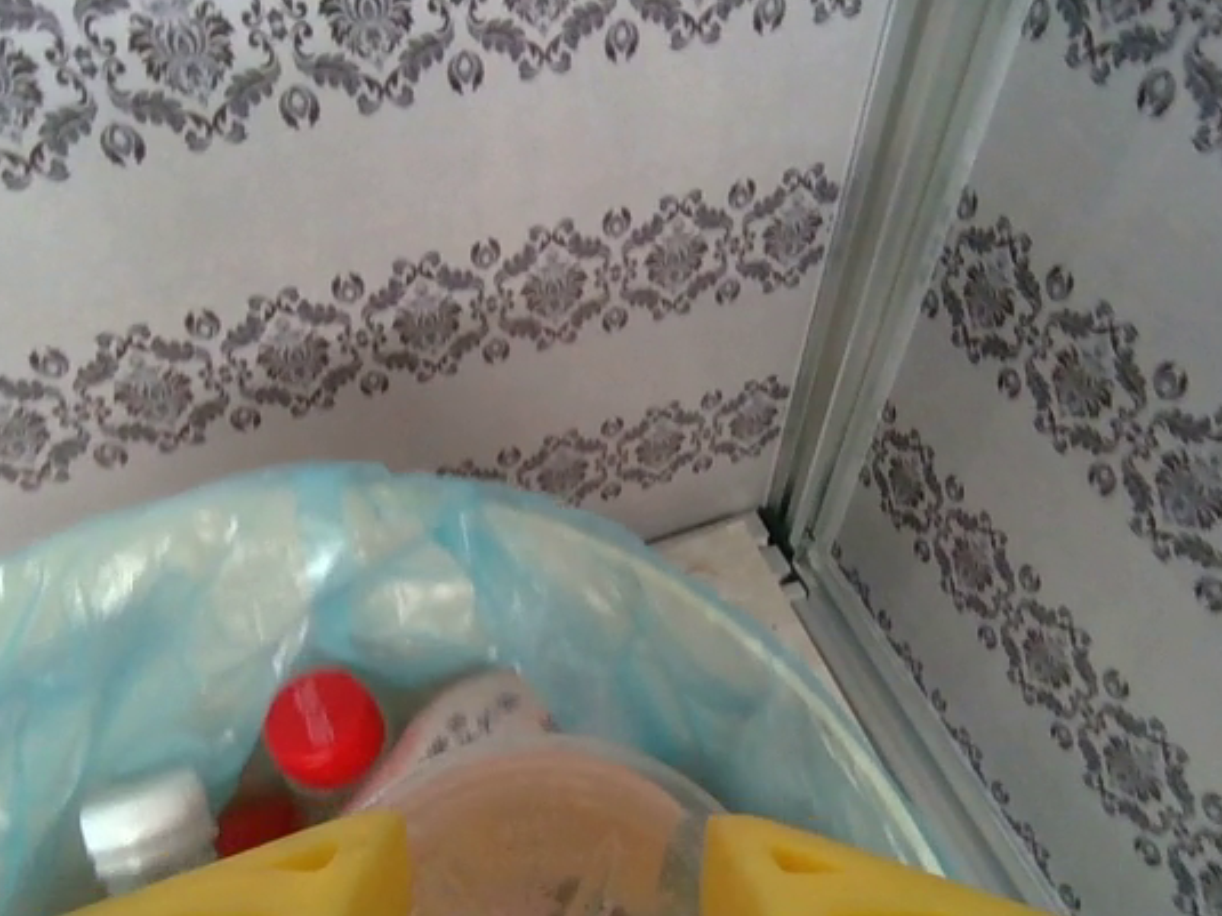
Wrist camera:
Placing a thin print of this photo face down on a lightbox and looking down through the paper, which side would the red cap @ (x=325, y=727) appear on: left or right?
right
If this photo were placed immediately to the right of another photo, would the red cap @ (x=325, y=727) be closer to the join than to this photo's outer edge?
yes
